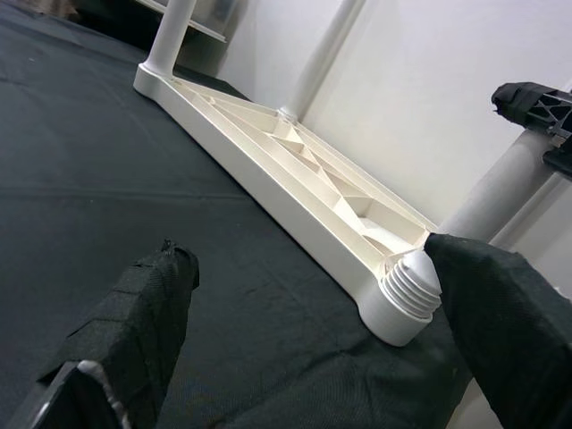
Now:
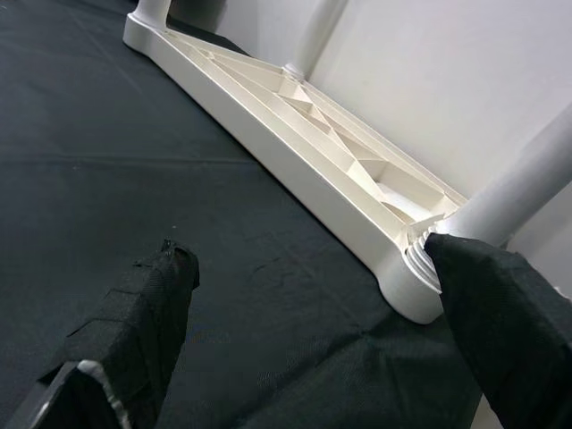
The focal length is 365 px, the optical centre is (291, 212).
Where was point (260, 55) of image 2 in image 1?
[257, 99]
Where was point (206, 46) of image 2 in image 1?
[208, 91]
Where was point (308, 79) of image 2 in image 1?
[301, 121]
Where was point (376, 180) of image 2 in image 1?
[361, 216]
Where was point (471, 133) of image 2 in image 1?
[450, 173]
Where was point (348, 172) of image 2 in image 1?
[333, 208]
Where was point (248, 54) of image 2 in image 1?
[246, 97]
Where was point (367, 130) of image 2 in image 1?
[355, 169]
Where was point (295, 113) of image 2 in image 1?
[287, 153]
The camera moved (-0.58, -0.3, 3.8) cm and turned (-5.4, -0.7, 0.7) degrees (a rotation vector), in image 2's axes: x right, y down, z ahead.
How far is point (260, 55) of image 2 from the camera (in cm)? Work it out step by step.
Same point in image 1: (257, 99)
Lens distortion: small
With the camera's turn undone = (257, 99) rotated by (5.4, 0.7, -0.7) degrees = (259, 61)
Disparity in y = 61 - 55 = 6 px, too small to triangulate
Depth ~ 87.9 cm
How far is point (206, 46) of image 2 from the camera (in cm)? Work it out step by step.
Same point in image 1: (208, 91)
Lens distortion: small
With the camera's turn undone = (208, 91) rotated by (5.4, 0.7, -0.7) degrees = (208, 53)
Disparity in y = 53 - 46 = 7 px, too small to triangulate
Depth ~ 59.6 cm
